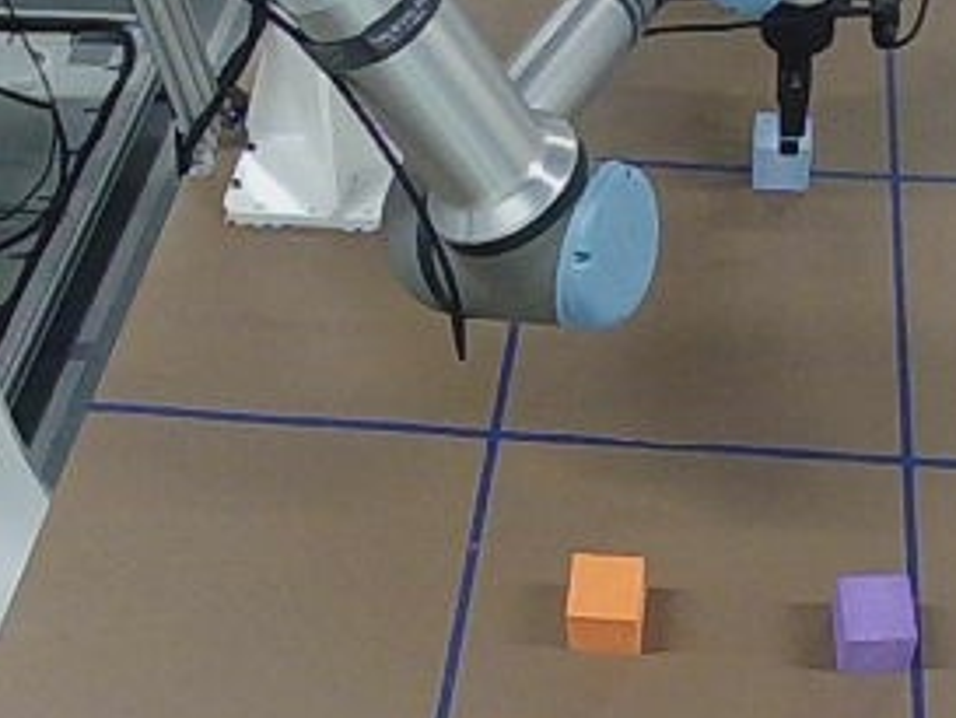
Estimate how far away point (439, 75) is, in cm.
76.3
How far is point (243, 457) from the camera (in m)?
1.23
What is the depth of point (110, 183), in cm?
255.3
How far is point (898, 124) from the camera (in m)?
1.51
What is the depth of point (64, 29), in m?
2.79
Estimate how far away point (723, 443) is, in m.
1.24
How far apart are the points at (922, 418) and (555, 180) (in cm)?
54.6
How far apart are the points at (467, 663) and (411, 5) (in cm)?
57.1
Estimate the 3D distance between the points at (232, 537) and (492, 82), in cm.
56.9
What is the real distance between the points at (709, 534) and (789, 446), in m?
0.13
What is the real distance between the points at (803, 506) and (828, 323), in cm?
22.8
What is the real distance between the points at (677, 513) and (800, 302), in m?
0.29
